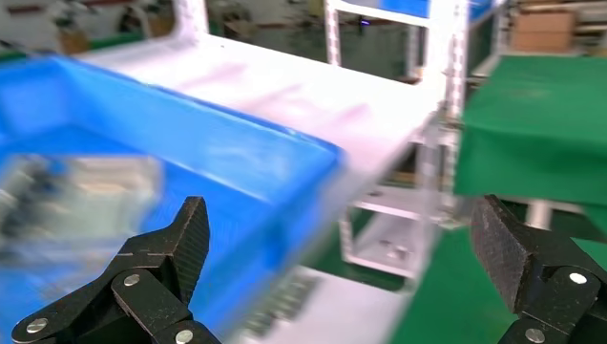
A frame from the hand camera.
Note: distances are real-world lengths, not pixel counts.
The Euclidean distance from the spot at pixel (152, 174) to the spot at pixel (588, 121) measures 4.4 feet.
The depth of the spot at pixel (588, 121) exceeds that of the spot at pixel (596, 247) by 1.8 feet.
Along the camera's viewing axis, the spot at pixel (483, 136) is 4.3 feet out.
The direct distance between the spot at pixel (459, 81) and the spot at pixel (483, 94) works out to 0.9 feet.
